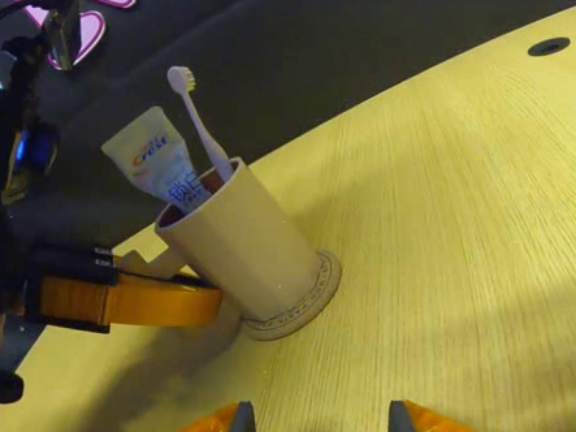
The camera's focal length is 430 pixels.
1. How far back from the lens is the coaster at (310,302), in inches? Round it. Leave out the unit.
10
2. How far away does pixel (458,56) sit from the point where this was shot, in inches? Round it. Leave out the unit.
20
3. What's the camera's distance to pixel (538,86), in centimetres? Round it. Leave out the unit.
30
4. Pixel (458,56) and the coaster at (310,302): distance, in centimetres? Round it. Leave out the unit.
45
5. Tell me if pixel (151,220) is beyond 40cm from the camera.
Yep
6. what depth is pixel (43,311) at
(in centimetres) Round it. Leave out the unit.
20
